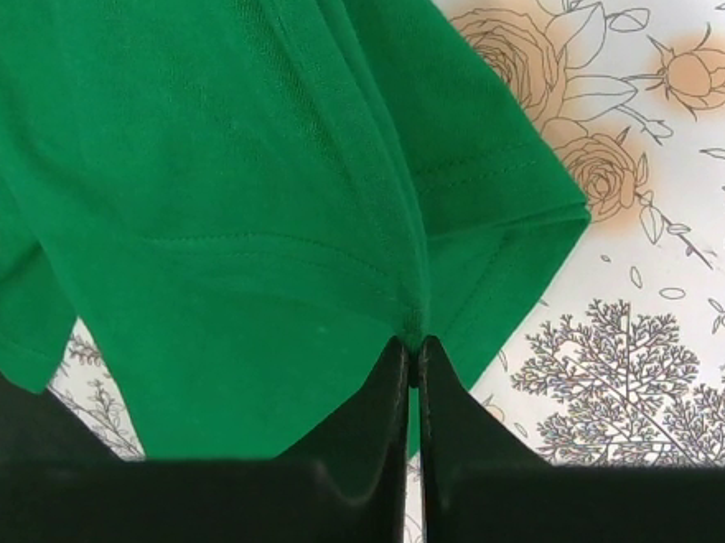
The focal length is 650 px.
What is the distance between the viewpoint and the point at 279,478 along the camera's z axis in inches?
1.34

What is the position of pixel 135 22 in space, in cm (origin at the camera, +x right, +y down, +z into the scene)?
(-6.0, -6.7, 17.7)

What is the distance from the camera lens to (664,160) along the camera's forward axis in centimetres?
17.6

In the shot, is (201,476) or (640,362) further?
(640,362)

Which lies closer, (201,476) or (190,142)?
(201,476)

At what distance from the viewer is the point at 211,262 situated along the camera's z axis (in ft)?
0.697

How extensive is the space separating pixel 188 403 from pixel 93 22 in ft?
0.473

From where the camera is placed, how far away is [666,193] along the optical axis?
179 millimetres

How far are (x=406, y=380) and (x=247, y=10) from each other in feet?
0.334

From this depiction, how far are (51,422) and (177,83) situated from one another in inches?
7.72

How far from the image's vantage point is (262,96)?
171 millimetres

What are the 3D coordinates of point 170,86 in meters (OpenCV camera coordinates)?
(-0.053, -0.051, 0.183)

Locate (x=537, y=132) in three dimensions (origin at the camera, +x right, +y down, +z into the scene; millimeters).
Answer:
(50, -39, 180)

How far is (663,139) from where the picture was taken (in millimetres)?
173

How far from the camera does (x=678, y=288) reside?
7.50 inches

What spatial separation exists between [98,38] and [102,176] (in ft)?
0.148

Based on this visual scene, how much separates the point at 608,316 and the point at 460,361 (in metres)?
0.052

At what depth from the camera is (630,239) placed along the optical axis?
0.619 feet

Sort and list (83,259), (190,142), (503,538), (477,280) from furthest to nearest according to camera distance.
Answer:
(83,259) > (477,280) > (190,142) > (503,538)

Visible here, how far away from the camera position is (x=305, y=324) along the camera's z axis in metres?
0.233

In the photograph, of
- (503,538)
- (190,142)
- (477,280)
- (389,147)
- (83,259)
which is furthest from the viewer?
(83,259)

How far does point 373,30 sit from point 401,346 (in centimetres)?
9.5
